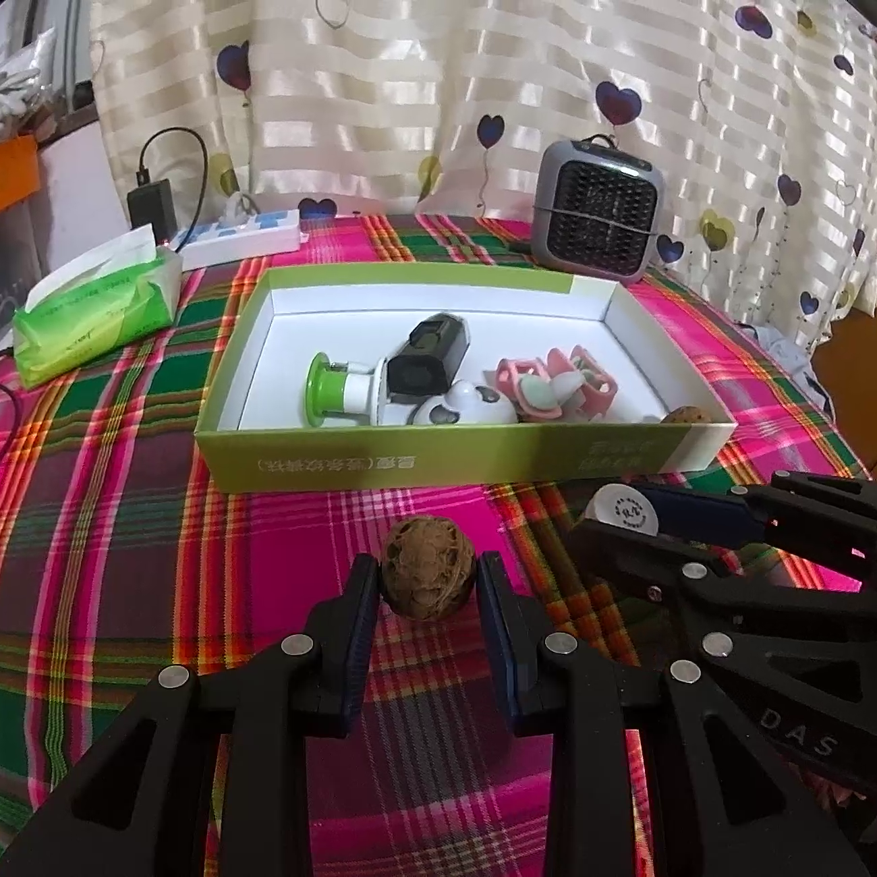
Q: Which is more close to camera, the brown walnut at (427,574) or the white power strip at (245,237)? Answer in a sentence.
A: The brown walnut is nearer.
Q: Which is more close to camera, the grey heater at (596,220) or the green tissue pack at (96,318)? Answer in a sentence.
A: The green tissue pack is nearer.
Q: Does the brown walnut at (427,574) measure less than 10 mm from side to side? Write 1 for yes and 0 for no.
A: 0
